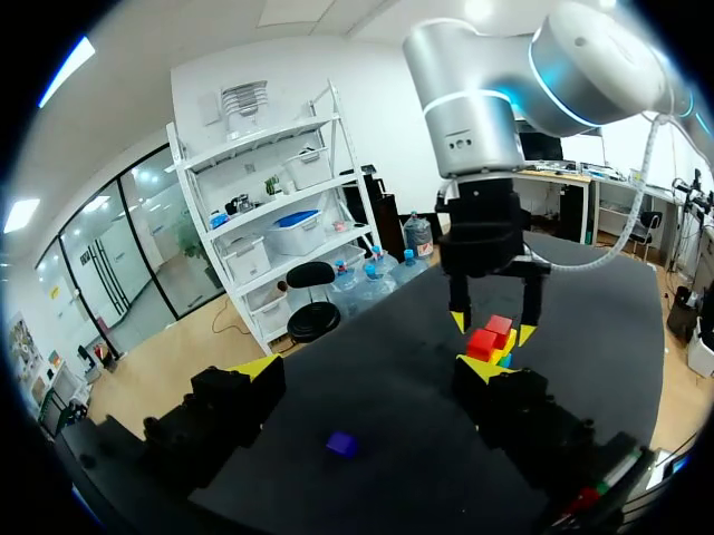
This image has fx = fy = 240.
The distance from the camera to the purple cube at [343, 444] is 0.8 feet.
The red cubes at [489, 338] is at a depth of 0.8 feet.
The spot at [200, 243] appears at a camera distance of 7.8 feet.
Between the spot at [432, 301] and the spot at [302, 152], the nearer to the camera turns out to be the spot at [432, 301].
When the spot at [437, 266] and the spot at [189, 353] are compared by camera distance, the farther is the spot at [189, 353].
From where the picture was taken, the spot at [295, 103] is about 5.0 feet away.
